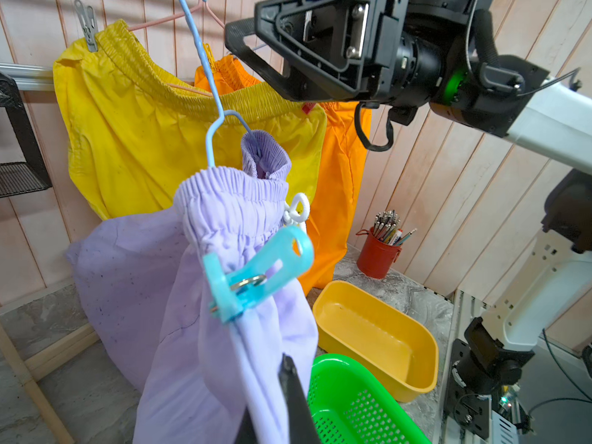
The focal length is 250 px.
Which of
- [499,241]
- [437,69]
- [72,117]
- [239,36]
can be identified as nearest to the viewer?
[239,36]

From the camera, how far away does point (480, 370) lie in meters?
0.481

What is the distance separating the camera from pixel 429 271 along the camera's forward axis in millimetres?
836

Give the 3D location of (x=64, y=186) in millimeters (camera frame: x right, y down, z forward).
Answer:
(-447, -65, 445)

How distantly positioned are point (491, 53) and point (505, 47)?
0.551m

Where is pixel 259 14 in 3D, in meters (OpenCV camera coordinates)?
(-0.020, -0.103, 0.133)

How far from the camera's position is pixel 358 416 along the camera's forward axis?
0.388 metres

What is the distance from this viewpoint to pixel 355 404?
0.391m

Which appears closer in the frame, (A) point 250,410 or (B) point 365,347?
(A) point 250,410

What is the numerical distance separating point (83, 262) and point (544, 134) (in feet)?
1.912

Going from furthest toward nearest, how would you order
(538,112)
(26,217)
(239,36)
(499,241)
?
1. (499,241)
2. (26,217)
3. (538,112)
4. (239,36)

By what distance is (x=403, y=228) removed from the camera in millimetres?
838

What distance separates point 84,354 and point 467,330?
70.4cm

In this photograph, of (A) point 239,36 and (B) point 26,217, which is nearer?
(A) point 239,36

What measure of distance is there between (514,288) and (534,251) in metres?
0.065

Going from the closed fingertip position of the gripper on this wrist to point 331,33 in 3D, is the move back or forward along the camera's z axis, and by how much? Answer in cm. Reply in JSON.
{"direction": "forward", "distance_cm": 7.2}

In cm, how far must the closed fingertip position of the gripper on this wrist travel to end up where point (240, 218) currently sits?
6.9

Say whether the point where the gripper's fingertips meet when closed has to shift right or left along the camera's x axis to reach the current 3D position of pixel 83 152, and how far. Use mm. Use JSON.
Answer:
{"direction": "left", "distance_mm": 311}

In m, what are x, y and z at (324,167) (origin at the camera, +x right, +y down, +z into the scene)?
(0.062, -0.118, 0.585)

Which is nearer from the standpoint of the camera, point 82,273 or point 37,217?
point 82,273

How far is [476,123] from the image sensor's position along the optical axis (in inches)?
9.72

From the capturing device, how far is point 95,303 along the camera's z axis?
353 mm

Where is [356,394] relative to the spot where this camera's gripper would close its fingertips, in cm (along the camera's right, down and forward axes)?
(9.9, 19.9, 29.6)

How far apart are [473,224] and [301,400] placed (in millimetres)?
829

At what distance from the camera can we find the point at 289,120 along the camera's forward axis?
0.359m

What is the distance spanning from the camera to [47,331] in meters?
0.407

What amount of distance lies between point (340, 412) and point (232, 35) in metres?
0.488
